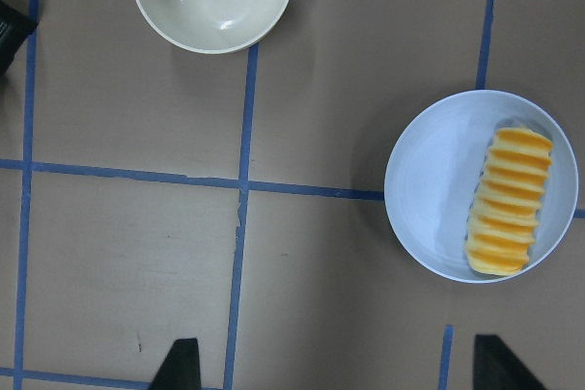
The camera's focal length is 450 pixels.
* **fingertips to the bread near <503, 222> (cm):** 33.9
